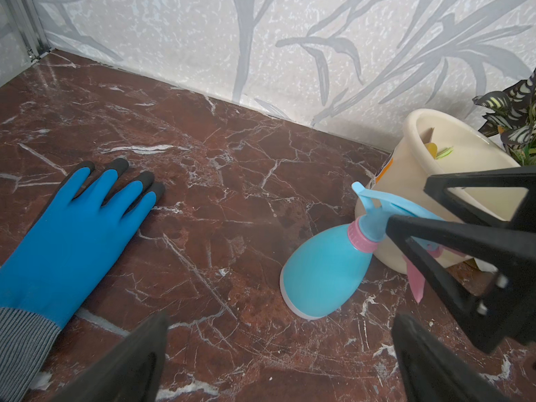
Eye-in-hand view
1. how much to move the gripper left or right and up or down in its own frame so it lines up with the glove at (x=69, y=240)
The gripper should go 21.9 cm left and 5.9 cm down.
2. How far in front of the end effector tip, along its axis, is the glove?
Approx. 13.3 cm.
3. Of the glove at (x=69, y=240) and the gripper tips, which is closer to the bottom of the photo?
The gripper tips are nearer the bottom of the photo than the glove at (x=69, y=240).
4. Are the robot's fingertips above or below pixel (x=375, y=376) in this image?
In the image, the robot's fingertips are above pixel (x=375, y=376).
